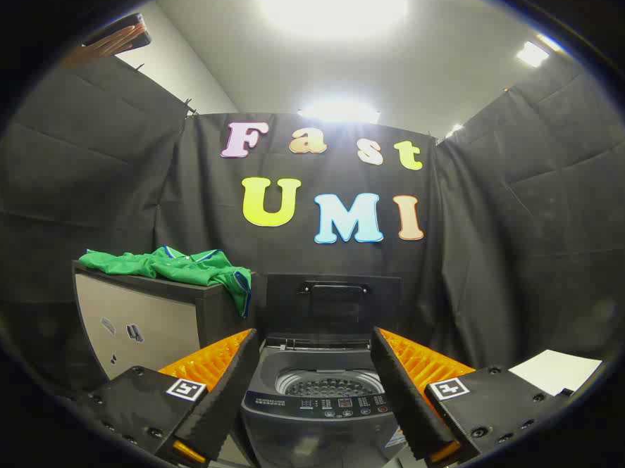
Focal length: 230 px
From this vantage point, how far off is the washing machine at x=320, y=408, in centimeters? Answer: 28.4
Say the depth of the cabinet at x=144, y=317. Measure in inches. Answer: 11.1
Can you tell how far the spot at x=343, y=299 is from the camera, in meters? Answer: 0.566
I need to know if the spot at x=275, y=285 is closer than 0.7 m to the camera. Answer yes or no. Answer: Yes
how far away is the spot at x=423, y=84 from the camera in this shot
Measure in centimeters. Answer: 194.3
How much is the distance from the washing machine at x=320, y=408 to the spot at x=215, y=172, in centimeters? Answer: 130.7
